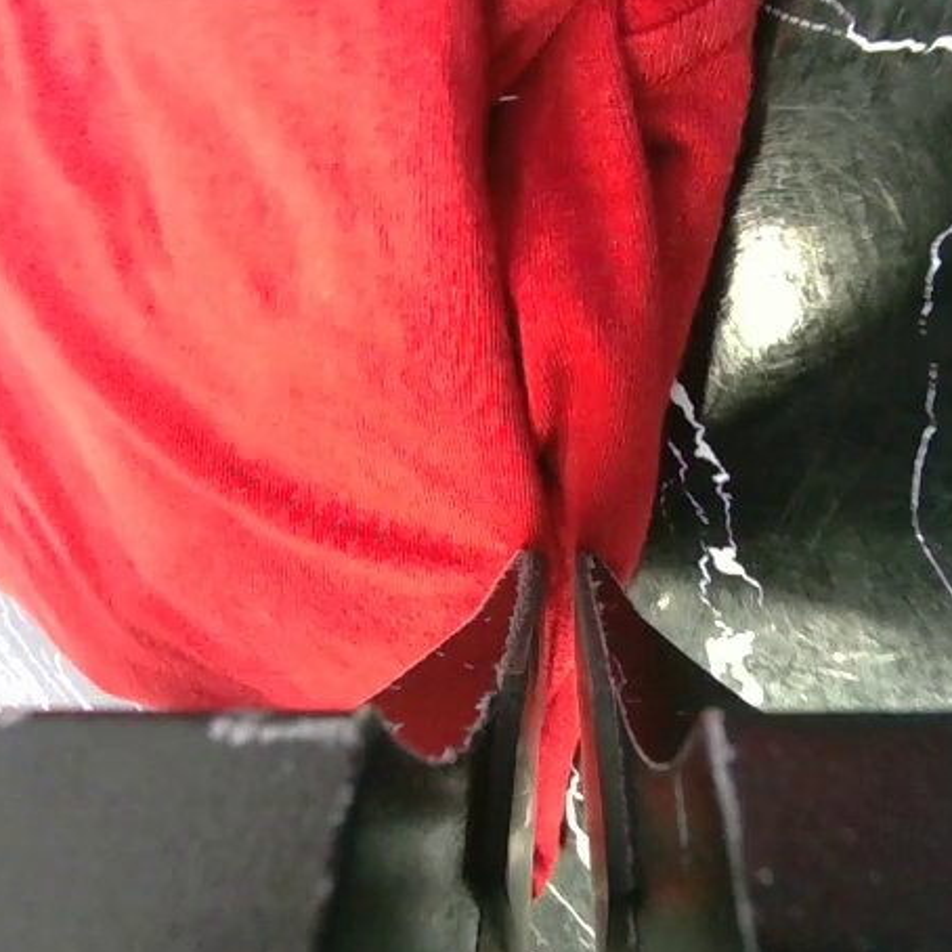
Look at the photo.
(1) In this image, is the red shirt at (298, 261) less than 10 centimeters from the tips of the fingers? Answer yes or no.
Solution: yes
